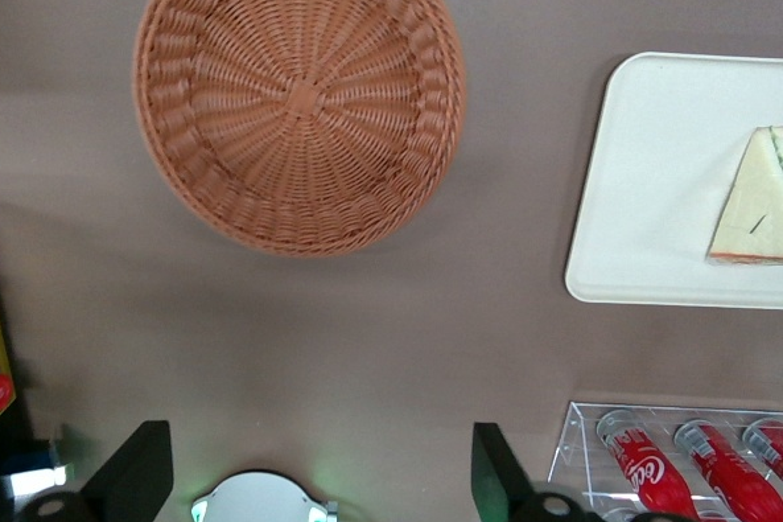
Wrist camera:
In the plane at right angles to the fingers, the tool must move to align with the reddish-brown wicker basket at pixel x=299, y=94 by 48 millimeters to the left and 160 millimeters up.
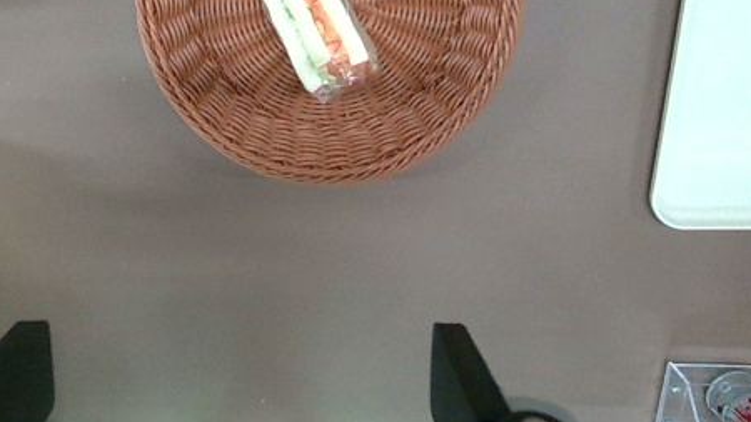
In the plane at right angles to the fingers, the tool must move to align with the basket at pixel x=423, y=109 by 120 millimeters to the right and 3 millimeters up.
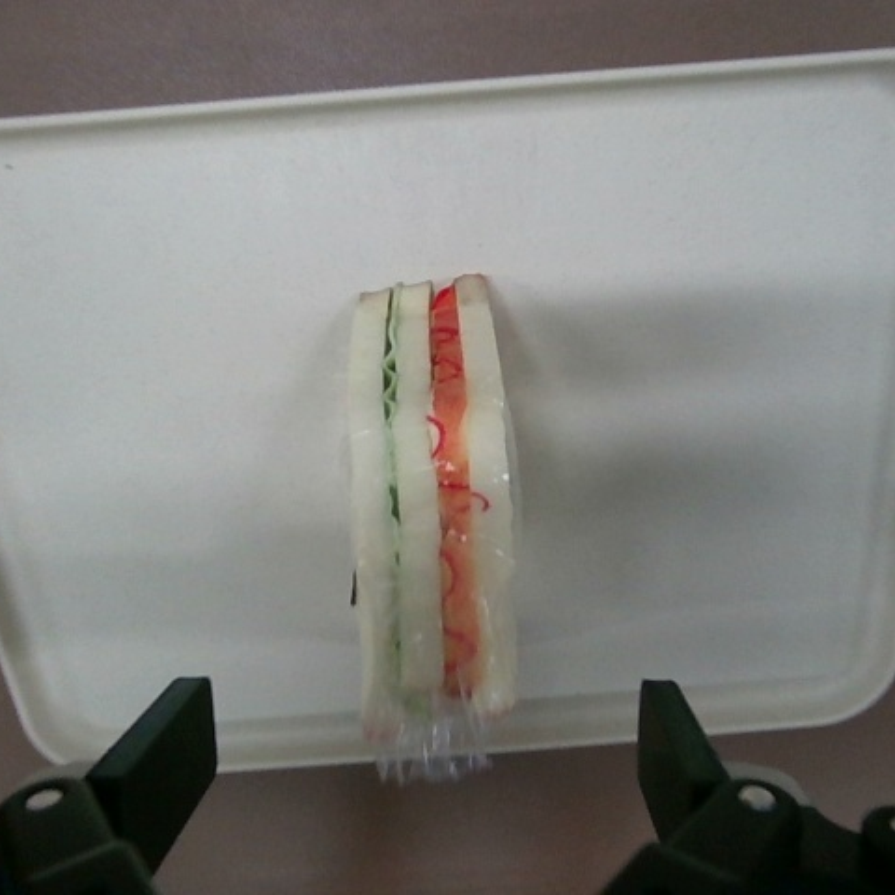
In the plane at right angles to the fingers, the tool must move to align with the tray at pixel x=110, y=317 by 122 millimeters to the left and 85 millimeters up.
